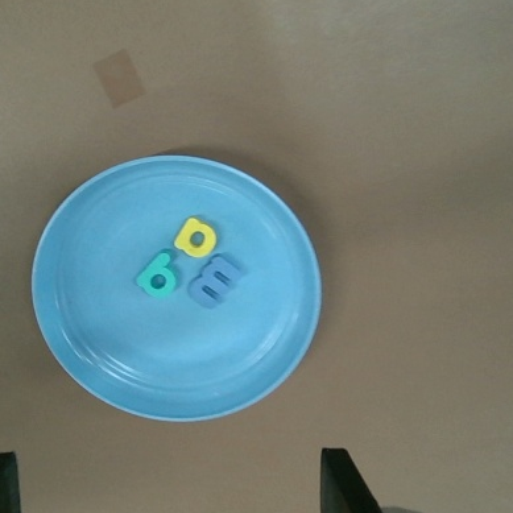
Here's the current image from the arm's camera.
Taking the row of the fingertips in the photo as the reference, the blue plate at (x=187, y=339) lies above it.
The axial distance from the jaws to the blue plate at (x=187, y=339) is 22.0 cm.
